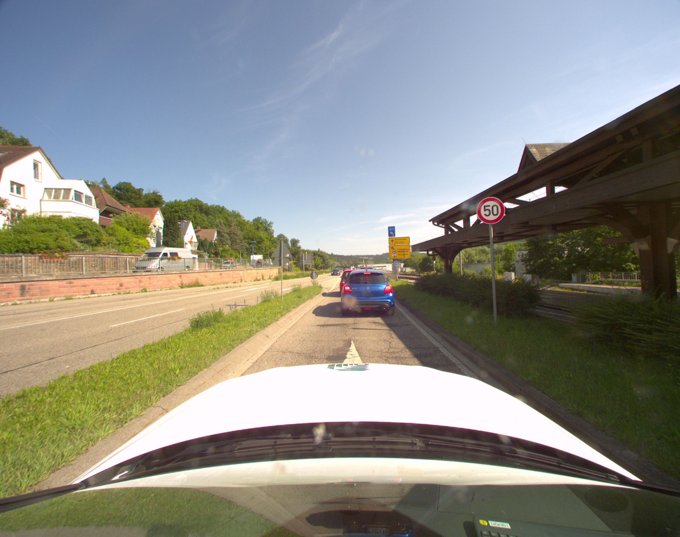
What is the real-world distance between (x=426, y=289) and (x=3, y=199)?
3465 centimetres

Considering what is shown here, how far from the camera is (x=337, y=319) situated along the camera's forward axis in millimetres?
7860

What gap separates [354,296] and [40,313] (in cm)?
1194

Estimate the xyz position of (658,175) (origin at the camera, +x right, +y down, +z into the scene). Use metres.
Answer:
(4.73, -1.36, 3.83)

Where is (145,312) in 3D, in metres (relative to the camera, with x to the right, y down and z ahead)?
(-7.49, 1.69, 9.57)

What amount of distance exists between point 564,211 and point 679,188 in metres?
1.64

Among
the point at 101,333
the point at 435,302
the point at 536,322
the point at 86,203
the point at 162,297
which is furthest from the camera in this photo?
the point at 86,203

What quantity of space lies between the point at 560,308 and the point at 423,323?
118 inches

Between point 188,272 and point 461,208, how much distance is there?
2061cm

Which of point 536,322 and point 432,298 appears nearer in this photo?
point 536,322

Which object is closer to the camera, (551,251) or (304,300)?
(304,300)

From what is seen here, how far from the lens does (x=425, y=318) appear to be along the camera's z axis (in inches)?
277

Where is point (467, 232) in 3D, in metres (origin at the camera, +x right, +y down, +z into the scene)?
(4.83, -1.31, 9.99)

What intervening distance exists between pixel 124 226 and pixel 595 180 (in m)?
37.8

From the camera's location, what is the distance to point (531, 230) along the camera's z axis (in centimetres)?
912

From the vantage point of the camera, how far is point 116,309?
10551mm

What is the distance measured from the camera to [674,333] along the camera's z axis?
3.06m

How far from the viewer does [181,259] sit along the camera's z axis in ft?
67.5

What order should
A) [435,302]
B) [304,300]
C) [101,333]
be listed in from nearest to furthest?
[101,333], [435,302], [304,300]

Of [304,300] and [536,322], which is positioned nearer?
[536,322]

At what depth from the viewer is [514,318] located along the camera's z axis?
20.7 ft

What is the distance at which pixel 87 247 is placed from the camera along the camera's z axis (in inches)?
788

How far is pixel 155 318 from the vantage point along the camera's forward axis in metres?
8.25
